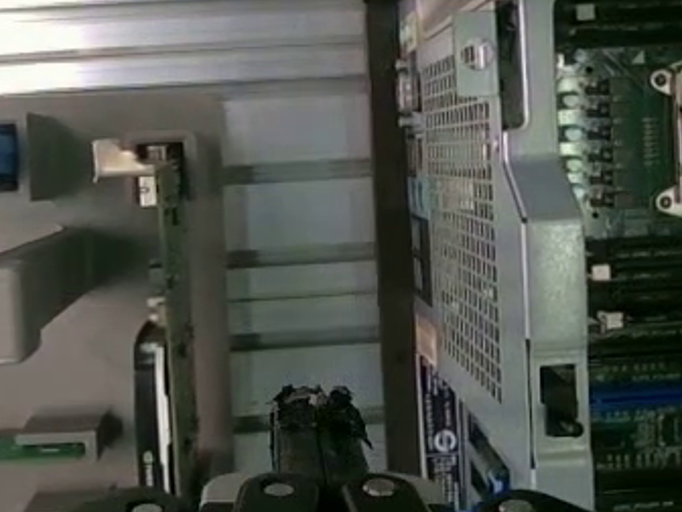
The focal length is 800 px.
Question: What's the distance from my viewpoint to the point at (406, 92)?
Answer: Maybe 34.6 cm.

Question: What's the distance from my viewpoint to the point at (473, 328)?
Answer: Maybe 27.6 cm.

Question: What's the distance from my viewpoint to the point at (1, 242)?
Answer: Maybe 35.9 cm.

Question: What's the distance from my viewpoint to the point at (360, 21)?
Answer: Maybe 37.1 cm.

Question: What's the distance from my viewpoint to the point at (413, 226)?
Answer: Maybe 36.0 cm.

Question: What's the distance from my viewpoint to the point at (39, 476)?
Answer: Maybe 37.3 cm.

